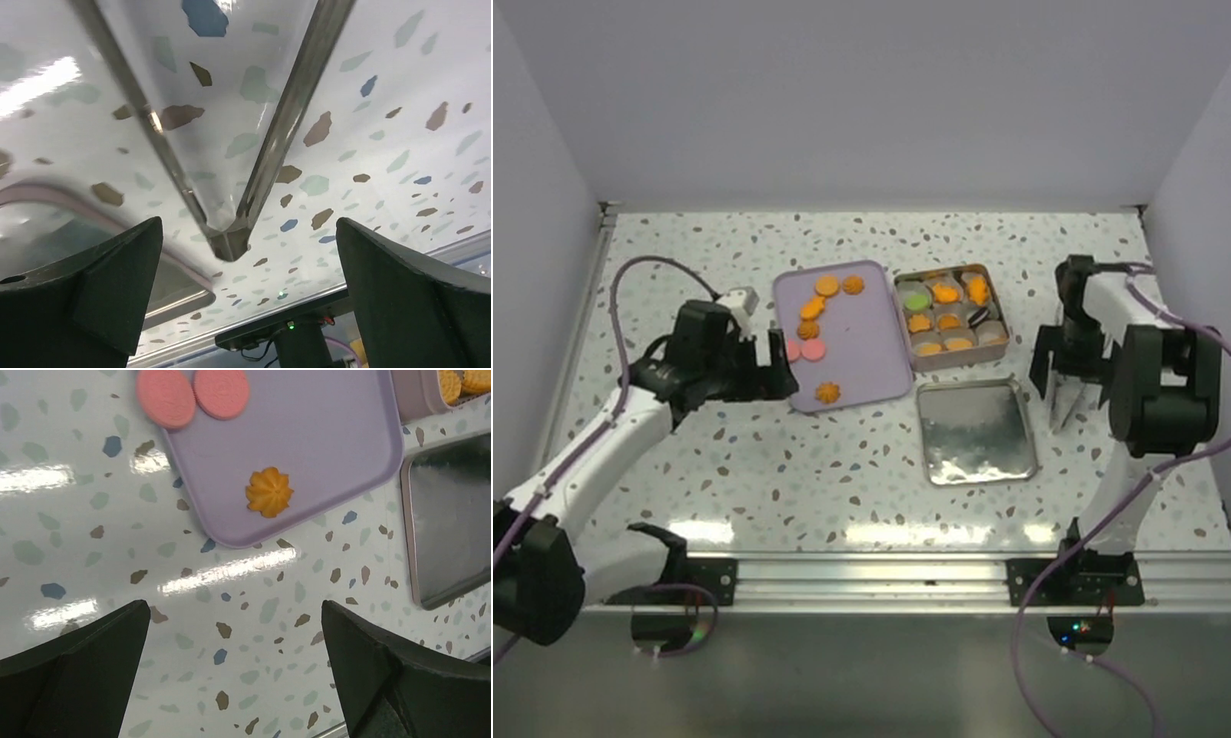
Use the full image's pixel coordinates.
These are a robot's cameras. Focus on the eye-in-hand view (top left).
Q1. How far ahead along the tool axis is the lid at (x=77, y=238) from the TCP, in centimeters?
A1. Close to 0.9 cm.

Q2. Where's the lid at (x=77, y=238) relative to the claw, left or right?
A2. From what I can see, left.

